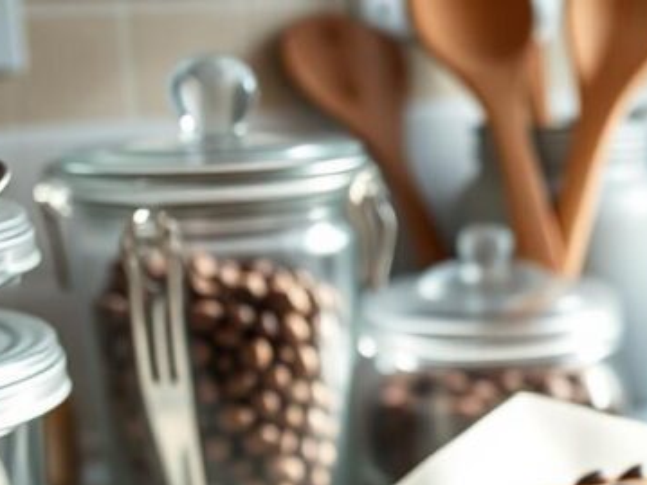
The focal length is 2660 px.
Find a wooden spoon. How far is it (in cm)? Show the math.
Position in the image: (364, 105)
Endpoints: (314, 15), (446, 256)
Size in the image = sqrt((446 - 314)**2 + (256 - 15)**2) = 275 px
Real size ~ 11.2 cm
Distance from the camera = focal length * real size / size in the image = 2660 * 11.2 / 275 = 108.3 cm
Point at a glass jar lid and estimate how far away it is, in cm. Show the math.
Position in the image: (211, 152)
Endpoints: (56, 163), (355, 141)
Size in the image = sqrt((355 - 56)**2 + (163 - 141)**2) = 300 px
Real size ~ 10.4 cm
Distance from the camera = focal length * real size / size in the image = 2660 * 10.4 / 300 = 92.2 cm
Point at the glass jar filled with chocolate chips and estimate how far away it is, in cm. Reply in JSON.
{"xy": [218, 320], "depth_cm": 92.7}
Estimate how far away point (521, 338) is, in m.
0.99
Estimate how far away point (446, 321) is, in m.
0.98
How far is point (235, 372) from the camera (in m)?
0.94
